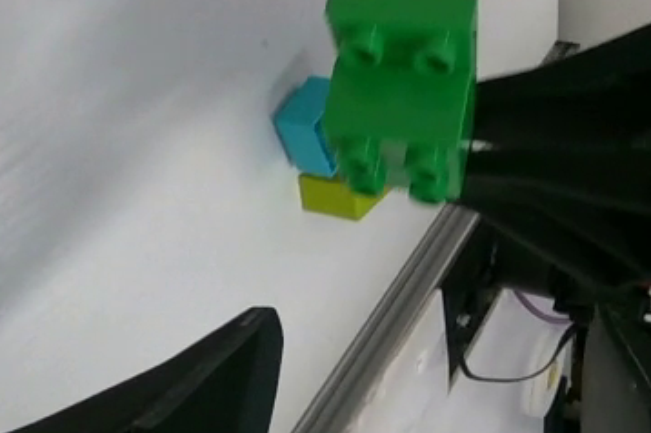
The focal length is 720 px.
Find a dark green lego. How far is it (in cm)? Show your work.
Pixel: (397, 122)
Edge pixels: (330, 90), (474, 92)
Size in the image = √((474 − 330)² + (92 − 90)²) = 144 px
Physical size ≈ 3.2 cm
Depth = focal length × physical size ÷ size in the image = 720 × 3.2 ÷ 144 = 16.0 cm
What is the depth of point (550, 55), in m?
0.71
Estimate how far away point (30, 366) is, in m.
0.23
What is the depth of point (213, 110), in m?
0.28
